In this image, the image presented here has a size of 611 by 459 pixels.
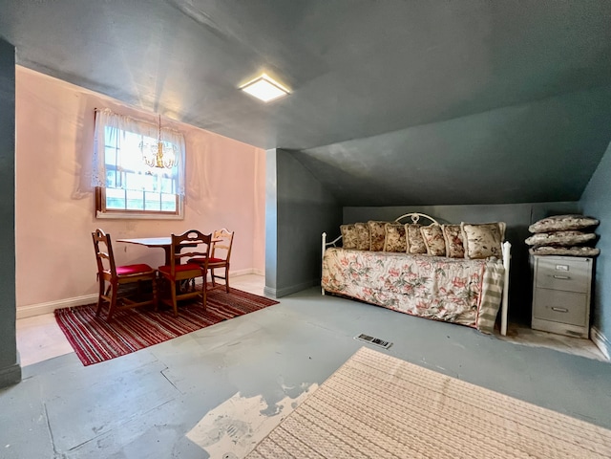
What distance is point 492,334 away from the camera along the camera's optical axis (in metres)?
2.43

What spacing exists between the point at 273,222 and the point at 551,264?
3003 mm

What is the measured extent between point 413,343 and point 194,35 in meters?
2.72

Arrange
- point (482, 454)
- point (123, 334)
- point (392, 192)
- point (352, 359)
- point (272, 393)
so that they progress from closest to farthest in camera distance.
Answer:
point (482, 454)
point (272, 393)
point (352, 359)
point (123, 334)
point (392, 192)

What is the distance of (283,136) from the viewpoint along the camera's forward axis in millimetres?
2941

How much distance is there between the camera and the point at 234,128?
2793mm

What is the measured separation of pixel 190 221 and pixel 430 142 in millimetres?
3549

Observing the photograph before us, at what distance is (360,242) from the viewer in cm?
370

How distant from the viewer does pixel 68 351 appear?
2.03 m

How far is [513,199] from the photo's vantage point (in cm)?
307

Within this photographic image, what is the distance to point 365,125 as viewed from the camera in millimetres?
2545

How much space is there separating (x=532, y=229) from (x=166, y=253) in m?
4.15

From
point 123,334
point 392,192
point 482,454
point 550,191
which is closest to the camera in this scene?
point 482,454

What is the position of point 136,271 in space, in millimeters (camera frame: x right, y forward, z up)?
(-1840, 2777, -453)

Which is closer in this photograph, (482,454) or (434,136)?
(482,454)

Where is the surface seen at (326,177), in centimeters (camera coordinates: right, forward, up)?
(33, 387, 79)

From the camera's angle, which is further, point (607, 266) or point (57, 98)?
point (57, 98)

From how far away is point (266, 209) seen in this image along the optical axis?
11.8ft

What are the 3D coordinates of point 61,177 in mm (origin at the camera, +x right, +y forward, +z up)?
(-2805, 2926, 598)

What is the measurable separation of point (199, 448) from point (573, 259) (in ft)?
10.6

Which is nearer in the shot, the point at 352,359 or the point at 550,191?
the point at 352,359

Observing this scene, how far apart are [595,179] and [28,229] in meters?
5.72

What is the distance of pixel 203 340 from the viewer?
225 centimetres
